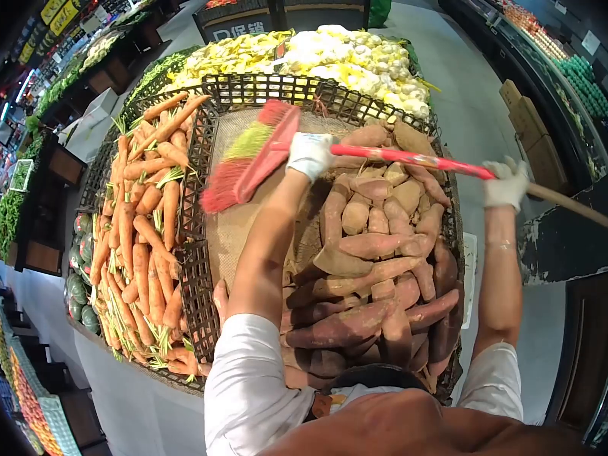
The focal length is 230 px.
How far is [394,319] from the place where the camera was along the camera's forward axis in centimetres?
37.4

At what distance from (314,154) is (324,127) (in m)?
0.243

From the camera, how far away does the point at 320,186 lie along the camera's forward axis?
577 millimetres

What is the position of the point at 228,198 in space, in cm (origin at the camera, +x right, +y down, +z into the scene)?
(-15.9, -6.2, 47.0)

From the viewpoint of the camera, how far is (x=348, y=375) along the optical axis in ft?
0.908

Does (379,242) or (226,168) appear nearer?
(379,242)

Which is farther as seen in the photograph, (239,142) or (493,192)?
(239,142)

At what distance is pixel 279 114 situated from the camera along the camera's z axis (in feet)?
1.783

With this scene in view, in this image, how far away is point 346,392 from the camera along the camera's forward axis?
10.20 inches

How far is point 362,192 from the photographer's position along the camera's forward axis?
0.500 metres

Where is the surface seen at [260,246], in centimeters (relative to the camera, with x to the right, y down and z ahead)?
(-6.2, 2.6, 32.6)

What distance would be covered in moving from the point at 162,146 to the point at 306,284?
0.460 metres

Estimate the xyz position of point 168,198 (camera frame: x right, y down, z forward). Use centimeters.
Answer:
(-29.2, -6.5, 43.7)

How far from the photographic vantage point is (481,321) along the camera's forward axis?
275mm

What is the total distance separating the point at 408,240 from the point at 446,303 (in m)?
0.152

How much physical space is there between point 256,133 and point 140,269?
16.32 inches

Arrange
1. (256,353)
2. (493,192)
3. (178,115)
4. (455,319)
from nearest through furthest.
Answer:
(256,353)
(493,192)
(455,319)
(178,115)

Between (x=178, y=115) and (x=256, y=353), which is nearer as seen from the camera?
(x=256, y=353)

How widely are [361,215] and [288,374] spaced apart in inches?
14.78

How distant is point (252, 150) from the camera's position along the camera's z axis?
19.66 inches

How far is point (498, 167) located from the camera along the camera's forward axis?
28.3cm

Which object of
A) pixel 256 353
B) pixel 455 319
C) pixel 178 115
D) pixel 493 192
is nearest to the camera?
pixel 256 353

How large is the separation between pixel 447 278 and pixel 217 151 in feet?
2.188
